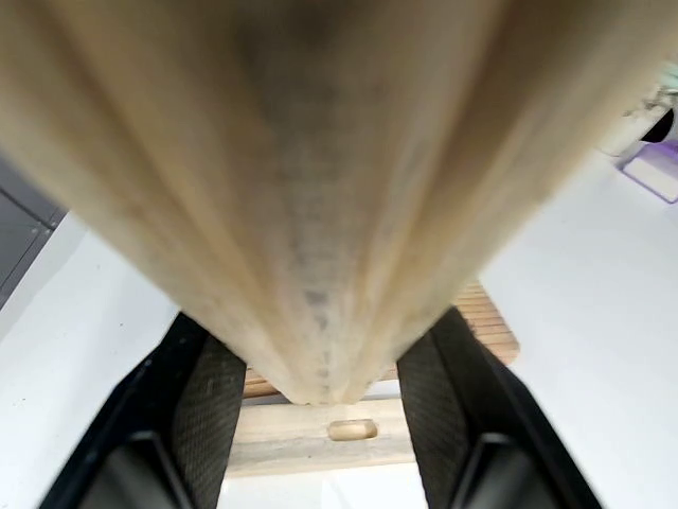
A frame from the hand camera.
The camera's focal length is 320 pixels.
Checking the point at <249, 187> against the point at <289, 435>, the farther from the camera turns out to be the point at <289, 435>.
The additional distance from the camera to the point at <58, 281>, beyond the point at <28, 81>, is 19.8 centimetres.
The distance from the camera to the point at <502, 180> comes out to 4.4 centimetres.
